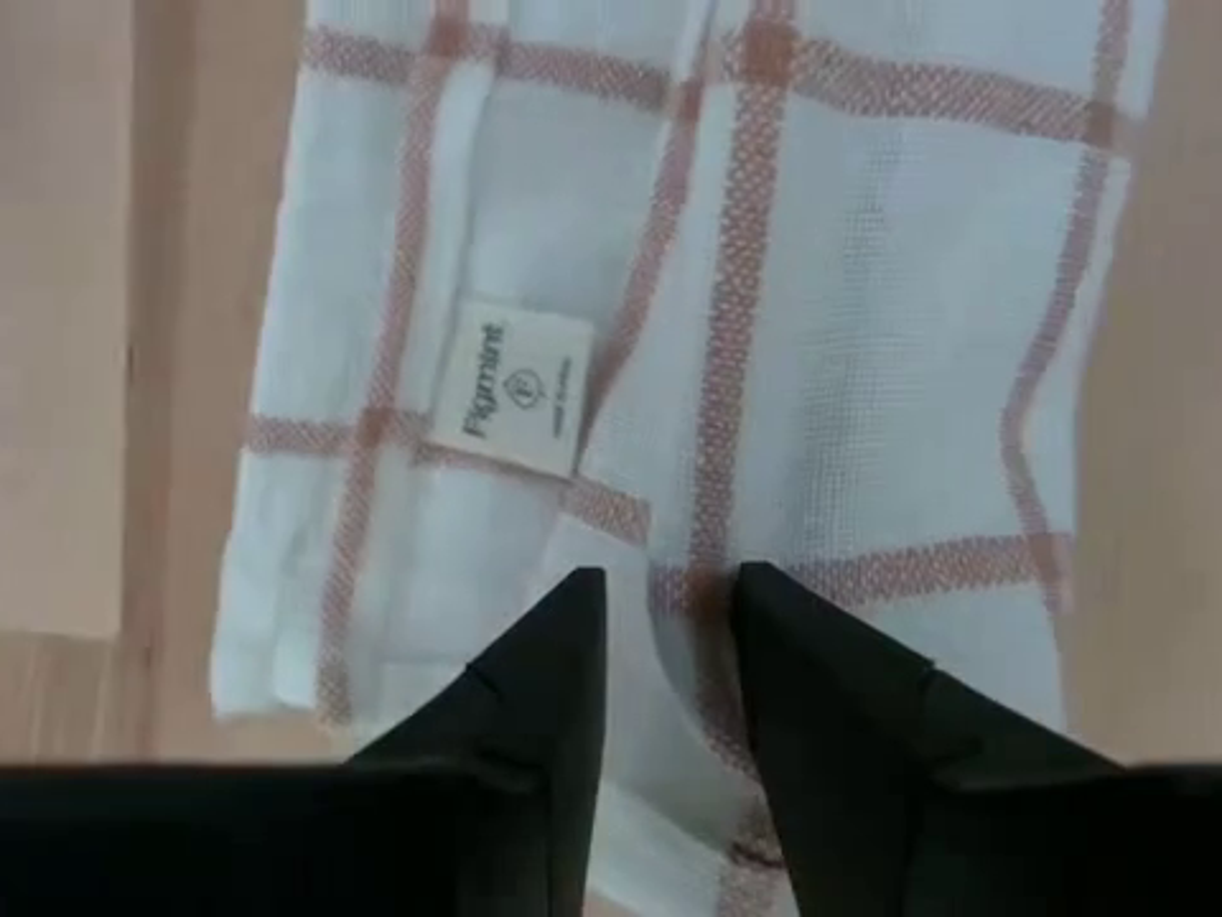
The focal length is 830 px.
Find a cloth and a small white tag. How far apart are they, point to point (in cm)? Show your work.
Cloth: at (793, 187), depth ~ 10.9 cm
Small white tag: at (510, 406), depth ~ 13.3 cm
Gap in the image plane ~ 4.9 cm
Depth gap = 13.3 - 10.9 = 2.4 cm
Straight-line distance = sqrt(gap in the image plane**2 + depth gap**2) = sqrt(4.9**2 + 2.4**2) = 5.5 cm
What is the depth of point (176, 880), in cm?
3.6
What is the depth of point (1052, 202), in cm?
11.9
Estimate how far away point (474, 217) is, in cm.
13.2
